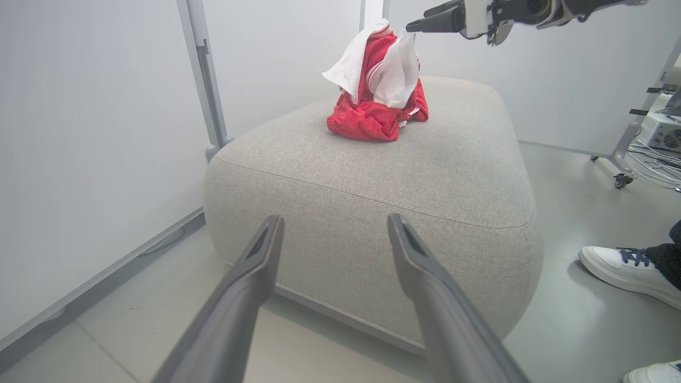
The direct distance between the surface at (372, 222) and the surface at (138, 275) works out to 623 mm.
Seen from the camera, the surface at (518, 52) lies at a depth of 1011 mm.
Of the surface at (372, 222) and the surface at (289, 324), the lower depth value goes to the surface at (372, 222).
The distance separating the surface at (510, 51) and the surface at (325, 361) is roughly 1254 mm.
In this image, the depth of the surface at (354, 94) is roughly 411 mm.
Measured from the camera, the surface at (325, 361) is 456 mm away.
